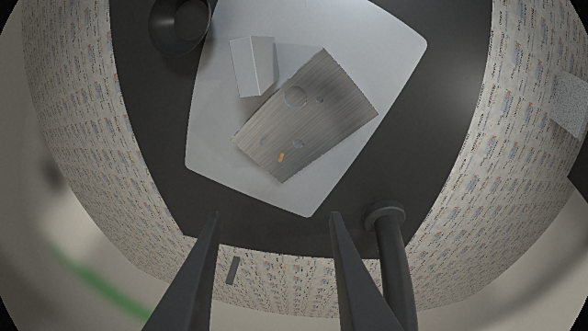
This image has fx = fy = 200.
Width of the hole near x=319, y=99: 8 millimetres
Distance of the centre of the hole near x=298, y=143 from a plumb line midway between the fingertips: 29 millimetres
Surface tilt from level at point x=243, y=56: 0°
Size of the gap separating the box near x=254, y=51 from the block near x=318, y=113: 9 millimetres
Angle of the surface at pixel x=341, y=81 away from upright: 90°
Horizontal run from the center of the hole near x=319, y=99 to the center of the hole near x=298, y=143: 64 millimetres
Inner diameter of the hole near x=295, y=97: 27 millimetres
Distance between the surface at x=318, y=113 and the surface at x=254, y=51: 104 millimetres
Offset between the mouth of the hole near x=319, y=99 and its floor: 7 millimetres
